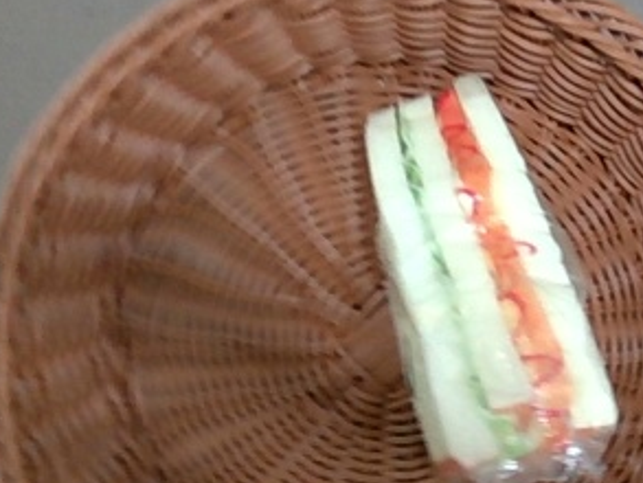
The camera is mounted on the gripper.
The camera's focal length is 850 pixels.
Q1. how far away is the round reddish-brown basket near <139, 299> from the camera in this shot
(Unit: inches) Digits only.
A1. 14

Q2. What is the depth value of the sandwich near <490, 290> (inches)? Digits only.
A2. 10

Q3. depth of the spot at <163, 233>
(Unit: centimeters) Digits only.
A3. 35

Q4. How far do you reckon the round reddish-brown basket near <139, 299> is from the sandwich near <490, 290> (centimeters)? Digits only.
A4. 16

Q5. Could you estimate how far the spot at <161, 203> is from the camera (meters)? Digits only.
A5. 0.34

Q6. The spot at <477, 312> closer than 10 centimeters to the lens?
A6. nope

